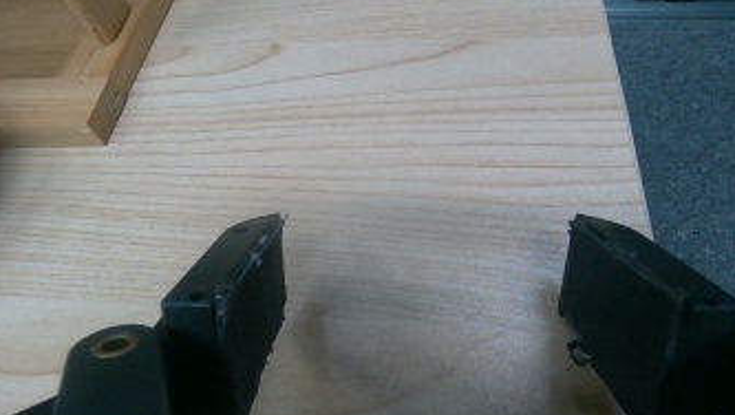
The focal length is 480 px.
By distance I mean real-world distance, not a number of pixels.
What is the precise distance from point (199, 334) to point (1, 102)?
134mm

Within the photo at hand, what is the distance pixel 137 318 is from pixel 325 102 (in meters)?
0.081

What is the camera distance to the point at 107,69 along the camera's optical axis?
0.510ft

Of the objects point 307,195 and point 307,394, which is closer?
point 307,394

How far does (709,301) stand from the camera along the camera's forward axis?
0.060 metres

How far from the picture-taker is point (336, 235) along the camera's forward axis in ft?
0.405

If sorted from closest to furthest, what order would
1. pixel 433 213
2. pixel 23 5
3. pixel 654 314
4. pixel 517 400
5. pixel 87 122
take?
1. pixel 654 314
2. pixel 517 400
3. pixel 433 213
4. pixel 87 122
5. pixel 23 5

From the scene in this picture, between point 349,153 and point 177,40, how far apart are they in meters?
0.086

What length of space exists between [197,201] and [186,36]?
7.6 centimetres

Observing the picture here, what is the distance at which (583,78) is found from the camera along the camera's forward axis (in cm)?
14.2

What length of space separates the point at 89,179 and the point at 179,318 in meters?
0.099

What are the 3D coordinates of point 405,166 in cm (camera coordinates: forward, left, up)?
(13.3, -1.0, 1.1)

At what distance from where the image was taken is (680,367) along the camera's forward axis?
62 mm

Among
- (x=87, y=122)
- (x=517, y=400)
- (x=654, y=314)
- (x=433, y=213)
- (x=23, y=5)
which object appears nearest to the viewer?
(x=654, y=314)

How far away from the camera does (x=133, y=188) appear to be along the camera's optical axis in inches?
5.53

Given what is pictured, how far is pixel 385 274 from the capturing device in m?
0.116

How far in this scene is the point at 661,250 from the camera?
2.89 inches

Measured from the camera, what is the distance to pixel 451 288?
112mm

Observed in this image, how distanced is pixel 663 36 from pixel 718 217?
1.473 feet

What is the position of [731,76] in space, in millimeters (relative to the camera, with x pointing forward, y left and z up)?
(935, -717, 258)

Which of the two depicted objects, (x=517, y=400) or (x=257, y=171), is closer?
(x=517, y=400)

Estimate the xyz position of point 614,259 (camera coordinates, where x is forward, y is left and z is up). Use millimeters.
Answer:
(73, -38, -8)

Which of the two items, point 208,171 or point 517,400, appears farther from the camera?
point 208,171
